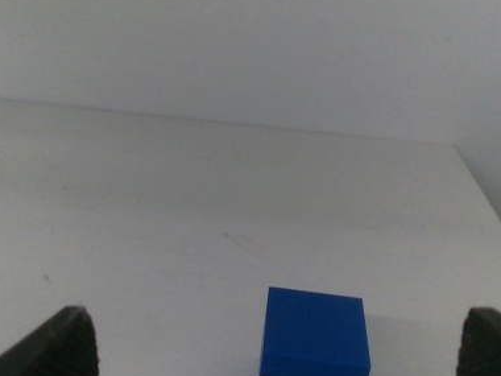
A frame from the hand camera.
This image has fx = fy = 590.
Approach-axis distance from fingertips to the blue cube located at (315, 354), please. 12.4 centimeters
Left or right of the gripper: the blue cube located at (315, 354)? right
